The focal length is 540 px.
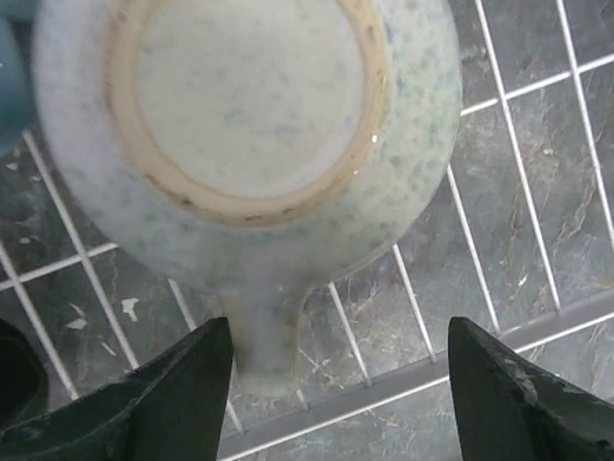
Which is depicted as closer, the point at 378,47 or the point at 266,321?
the point at 378,47

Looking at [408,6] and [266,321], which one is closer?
[408,6]

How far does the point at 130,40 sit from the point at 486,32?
0.562 ft

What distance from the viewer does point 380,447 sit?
0.853 ft

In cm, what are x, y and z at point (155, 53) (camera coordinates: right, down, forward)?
(-2.6, -3.1, 9.7)

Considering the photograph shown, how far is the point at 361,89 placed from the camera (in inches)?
3.90

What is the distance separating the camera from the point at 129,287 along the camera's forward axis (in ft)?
0.80

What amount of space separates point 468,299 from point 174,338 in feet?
0.45

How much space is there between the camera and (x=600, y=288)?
0.24 metres

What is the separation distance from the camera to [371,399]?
247 millimetres

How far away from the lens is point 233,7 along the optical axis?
96 millimetres

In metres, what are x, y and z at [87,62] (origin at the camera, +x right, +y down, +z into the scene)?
(-0.039, -0.030, 0.101)

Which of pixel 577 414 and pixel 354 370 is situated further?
pixel 354 370

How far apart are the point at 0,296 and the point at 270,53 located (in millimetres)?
204

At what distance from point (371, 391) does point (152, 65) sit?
0.20 meters

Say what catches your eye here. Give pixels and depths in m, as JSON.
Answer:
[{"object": "dish rack", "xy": [587, 310], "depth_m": 0.247}, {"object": "upside-down cream-white cup", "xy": [248, 75], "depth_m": 0.098}]

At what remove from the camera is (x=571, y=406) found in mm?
80

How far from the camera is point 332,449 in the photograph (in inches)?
10.23
